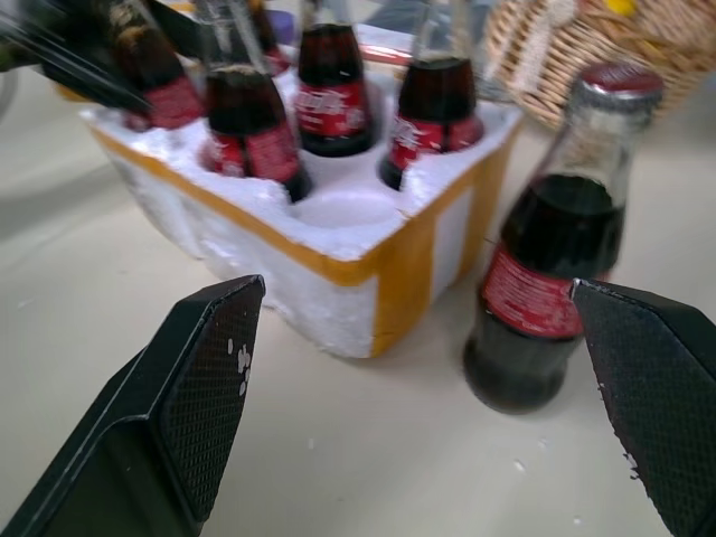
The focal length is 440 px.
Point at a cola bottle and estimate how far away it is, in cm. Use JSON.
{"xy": [561, 235], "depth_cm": 16.8}
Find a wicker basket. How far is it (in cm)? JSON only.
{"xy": [600, 36], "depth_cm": 34.7}
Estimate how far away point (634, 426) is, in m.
0.077
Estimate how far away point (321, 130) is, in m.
0.295
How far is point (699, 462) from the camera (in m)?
0.063
